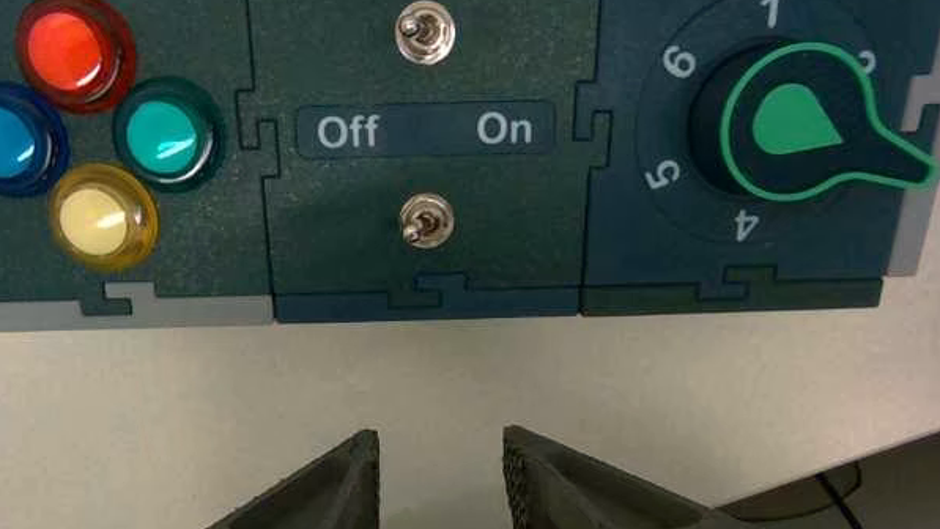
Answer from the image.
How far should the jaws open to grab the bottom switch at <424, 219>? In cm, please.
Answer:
1.6 centimeters.
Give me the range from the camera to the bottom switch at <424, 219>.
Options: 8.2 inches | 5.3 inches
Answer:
8.2 inches
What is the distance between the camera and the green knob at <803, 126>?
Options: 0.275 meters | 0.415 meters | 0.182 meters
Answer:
0.182 meters
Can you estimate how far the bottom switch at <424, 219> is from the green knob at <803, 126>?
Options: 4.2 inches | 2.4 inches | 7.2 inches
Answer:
4.2 inches
